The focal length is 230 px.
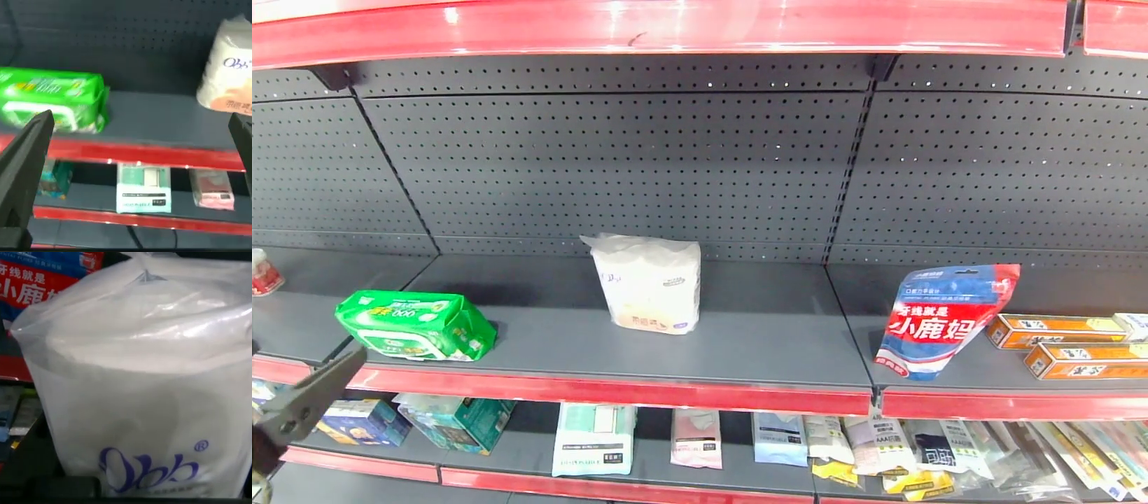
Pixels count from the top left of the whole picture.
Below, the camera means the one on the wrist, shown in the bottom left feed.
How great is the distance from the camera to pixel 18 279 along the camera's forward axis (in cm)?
33.4

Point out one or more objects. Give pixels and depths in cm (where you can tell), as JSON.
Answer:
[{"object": "white roll pack", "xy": [156, 378]}, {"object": "red-and-blue pouch", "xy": [44, 281], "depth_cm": 33.9}]

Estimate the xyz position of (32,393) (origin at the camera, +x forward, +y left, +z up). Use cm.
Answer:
(78.6, 31.3, -5.0)

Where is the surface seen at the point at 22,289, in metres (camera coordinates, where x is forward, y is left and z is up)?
(0.341, 0.151, 0.129)

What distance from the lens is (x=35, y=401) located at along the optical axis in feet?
2.554

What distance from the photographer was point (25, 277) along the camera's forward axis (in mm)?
334

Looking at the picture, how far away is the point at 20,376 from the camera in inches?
15.50

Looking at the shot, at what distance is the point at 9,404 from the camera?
73.4 centimetres

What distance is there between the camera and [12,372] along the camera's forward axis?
15.37 inches

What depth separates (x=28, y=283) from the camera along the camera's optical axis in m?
0.338

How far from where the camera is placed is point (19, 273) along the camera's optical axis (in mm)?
330
